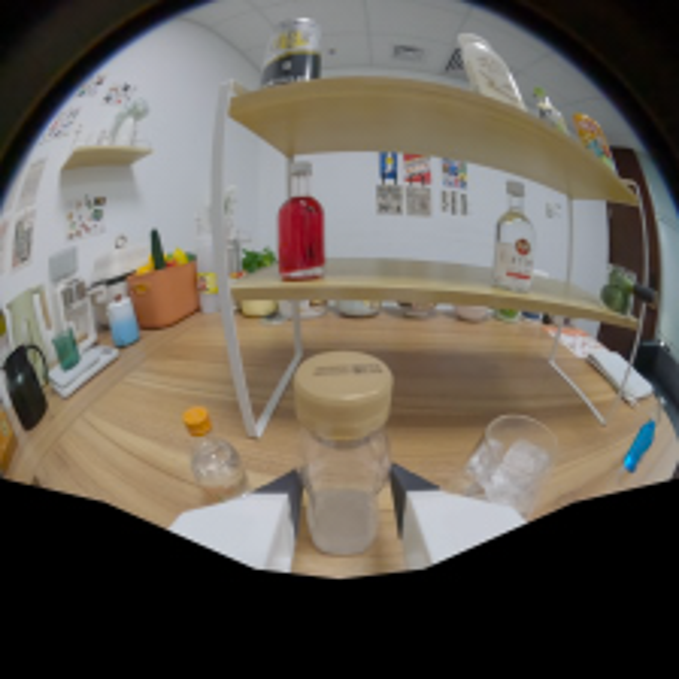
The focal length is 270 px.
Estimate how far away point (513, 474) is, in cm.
11.9
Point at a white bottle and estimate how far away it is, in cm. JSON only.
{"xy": [207, 268], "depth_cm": 62.6}
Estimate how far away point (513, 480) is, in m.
0.119
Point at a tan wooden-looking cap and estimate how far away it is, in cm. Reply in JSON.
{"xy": [337, 395], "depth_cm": 8.8}
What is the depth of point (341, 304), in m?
0.607
